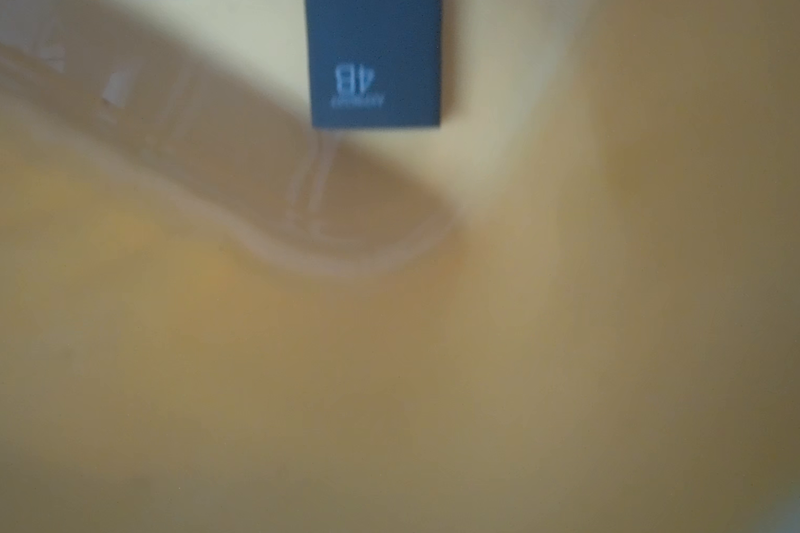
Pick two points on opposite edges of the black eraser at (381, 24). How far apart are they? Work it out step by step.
Real size ≈ 2.4 cm
Edges: (307, 24), (440, 24)
Size in the image = 440 - 307 = 133 px
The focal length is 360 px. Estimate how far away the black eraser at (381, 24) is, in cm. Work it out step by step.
Depth = focal length × real size / size in the image = 360 × 2.4 / 133 = 6.5 cm
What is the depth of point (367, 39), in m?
0.063
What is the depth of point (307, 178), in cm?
7.8
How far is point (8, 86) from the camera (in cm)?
7.5
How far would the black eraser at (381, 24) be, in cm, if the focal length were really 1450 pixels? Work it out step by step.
Depth = focal length × real size / size in the image = 1450 × 2.4 / 133 = 26.2 cm
